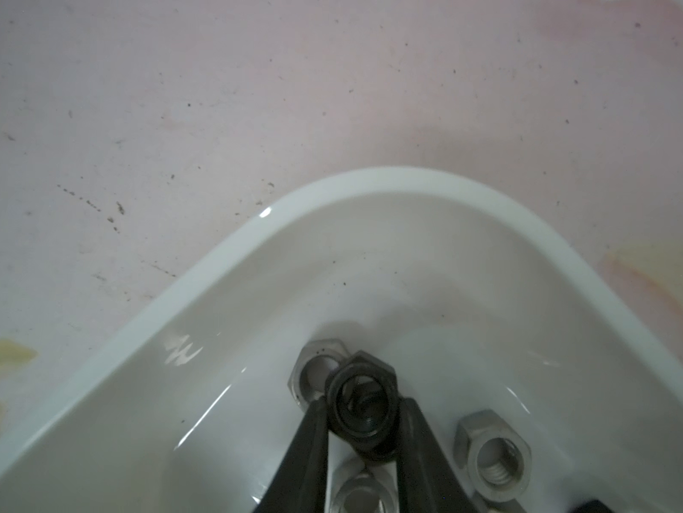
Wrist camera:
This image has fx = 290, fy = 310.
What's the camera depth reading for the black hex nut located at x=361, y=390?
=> 9.5 cm.
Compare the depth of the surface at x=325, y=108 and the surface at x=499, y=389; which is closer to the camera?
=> The surface at x=499, y=389 is nearer the lens.
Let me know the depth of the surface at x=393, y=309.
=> Maybe 11.9 cm.
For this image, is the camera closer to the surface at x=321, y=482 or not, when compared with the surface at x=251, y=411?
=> Yep
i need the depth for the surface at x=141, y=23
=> Around 14.4 cm.
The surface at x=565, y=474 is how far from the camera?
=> The surface at x=565, y=474 sits about 10.9 cm away.
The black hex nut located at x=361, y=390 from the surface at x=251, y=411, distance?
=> Around 5.1 cm.
